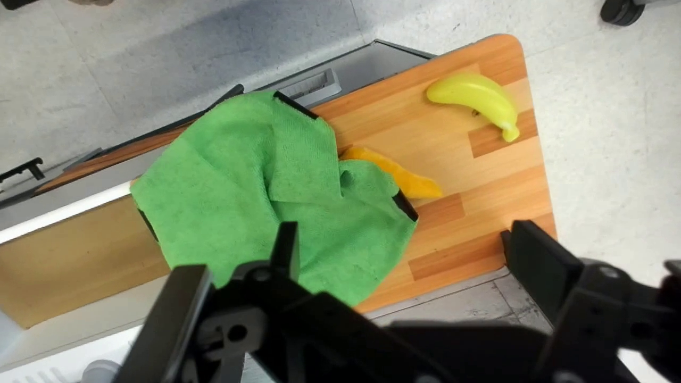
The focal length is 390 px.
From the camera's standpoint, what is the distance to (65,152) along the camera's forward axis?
3.154ft

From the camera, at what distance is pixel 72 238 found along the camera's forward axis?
20.23 inches

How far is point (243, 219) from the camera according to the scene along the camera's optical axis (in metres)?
0.414

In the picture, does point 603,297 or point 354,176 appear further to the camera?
point 354,176

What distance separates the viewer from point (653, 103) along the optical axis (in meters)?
0.954

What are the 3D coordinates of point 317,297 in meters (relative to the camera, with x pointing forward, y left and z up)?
(0.096, 0.005, -0.026)

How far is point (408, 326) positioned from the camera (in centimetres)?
9.6

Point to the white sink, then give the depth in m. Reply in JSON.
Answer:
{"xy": [101, 318], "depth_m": 0.520}

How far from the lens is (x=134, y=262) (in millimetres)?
544

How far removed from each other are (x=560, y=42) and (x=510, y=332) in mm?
998

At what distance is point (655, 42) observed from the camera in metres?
0.898

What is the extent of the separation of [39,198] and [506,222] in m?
0.604

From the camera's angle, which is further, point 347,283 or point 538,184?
point 347,283

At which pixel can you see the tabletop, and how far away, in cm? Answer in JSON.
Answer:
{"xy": [473, 170], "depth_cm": 40.6}

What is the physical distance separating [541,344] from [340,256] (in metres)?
0.362

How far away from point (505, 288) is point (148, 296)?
45.4cm

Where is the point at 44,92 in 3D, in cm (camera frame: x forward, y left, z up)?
(90.2, 68.2, 23.2)

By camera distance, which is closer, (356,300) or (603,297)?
(603,297)

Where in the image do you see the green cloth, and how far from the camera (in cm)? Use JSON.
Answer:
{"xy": [229, 186], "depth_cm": 40.0}

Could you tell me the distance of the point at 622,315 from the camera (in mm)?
91
